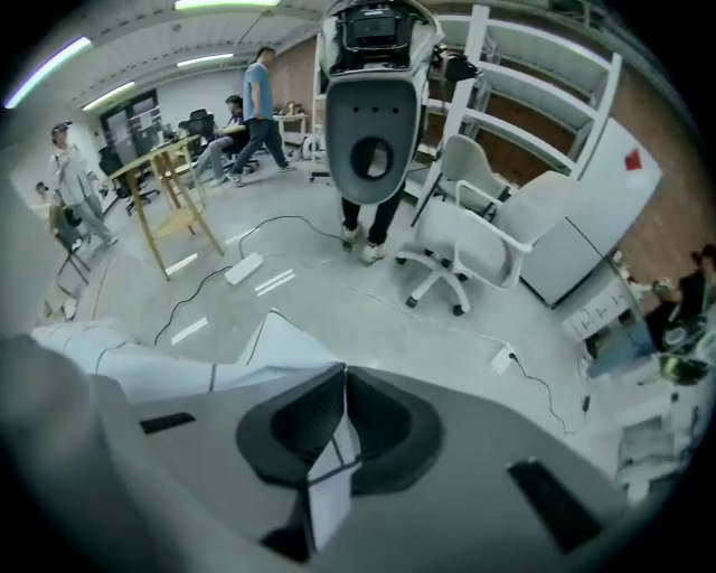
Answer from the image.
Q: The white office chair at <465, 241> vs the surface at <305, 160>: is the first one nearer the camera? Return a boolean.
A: true
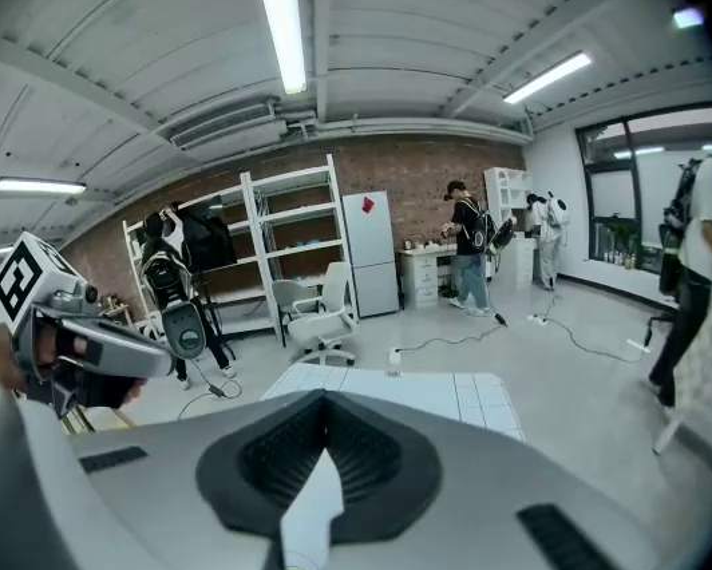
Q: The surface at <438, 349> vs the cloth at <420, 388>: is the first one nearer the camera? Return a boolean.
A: false
